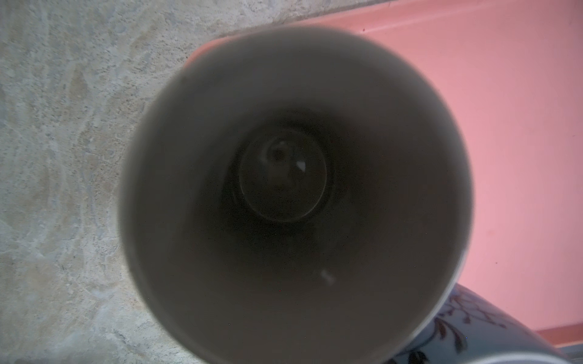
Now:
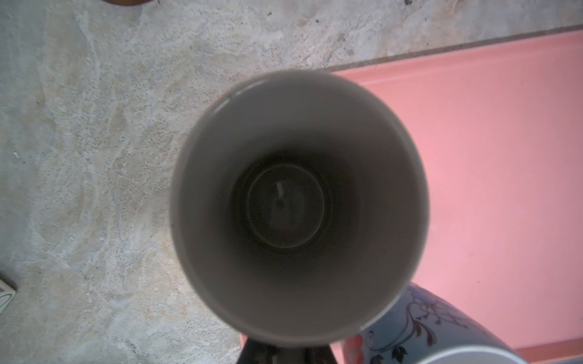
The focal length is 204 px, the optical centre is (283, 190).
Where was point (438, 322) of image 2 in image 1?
[467, 320]
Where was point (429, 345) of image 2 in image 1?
[458, 351]
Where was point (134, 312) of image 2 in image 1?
[119, 302]
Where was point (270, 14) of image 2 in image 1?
out of view
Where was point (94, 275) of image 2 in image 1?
[72, 265]
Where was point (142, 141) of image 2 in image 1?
[109, 111]
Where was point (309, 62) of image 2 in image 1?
[305, 4]
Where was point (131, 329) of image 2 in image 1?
[118, 319]
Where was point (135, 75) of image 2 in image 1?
[92, 27]
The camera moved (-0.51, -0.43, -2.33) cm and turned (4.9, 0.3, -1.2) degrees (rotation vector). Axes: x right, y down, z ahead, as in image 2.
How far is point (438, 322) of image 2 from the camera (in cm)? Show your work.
In image 1: (467, 320)
Lens distortion: small, but non-square pixels can throw off triangulation
Depth: about 9.7 cm
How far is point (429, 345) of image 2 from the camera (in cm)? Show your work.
In image 1: (458, 351)
Lens distortion: small, but non-square pixels can throw off triangulation
Depth: about 8.9 cm
